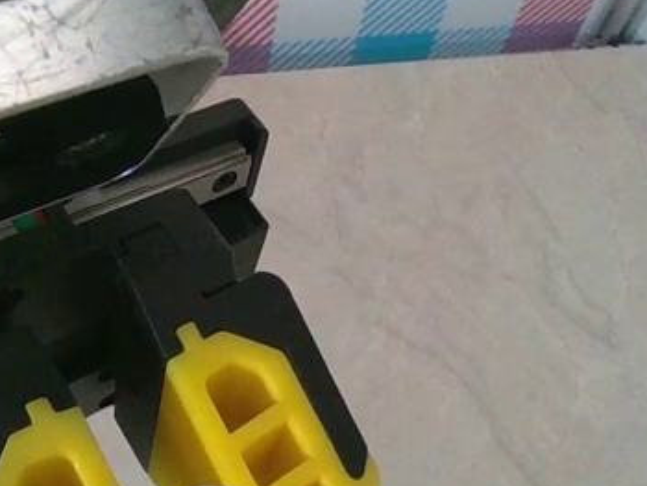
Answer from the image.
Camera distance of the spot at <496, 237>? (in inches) approx. 22.4 inches
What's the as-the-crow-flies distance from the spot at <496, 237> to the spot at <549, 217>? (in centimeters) approx. 5.6 centimeters
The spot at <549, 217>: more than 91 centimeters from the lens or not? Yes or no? no
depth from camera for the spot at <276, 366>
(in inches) approx. 4.7 inches
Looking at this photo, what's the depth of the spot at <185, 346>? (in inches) approx. 4.5 inches
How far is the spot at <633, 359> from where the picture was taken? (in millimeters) approx. 515 millimeters
